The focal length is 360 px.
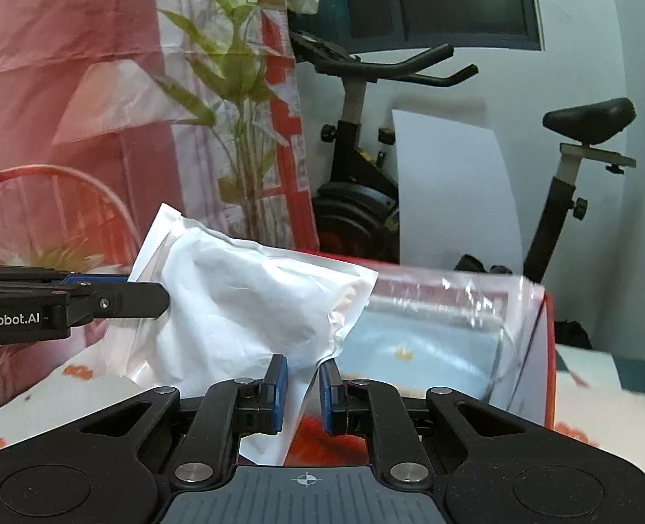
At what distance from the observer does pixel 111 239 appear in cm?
51.4

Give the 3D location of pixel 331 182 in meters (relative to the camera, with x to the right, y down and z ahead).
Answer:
(0.026, -0.229, 1.033)

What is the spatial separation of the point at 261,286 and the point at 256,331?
19 mm

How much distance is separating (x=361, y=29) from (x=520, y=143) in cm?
75.6

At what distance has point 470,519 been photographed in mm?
41

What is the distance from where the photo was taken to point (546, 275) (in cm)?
105.1

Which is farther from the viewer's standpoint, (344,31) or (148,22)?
(344,31)

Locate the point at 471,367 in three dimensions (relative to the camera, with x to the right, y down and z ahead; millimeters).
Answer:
(133, 91, 295)

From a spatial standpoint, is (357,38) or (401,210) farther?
(357,38)

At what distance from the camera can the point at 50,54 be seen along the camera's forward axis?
35.0cm

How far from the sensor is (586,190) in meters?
0.893

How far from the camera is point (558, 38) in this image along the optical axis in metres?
0.756

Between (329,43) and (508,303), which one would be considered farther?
(329,43)

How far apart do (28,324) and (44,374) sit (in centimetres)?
47.2

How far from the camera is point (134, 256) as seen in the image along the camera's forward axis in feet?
1.827

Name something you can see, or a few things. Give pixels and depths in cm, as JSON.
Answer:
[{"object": "red box", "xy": [548, 353], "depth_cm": 23.9}, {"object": "red floral cloth", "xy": [50, 84], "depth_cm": 36.5}]

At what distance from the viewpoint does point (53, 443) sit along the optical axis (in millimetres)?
51

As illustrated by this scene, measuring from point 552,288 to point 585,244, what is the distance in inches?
7.65
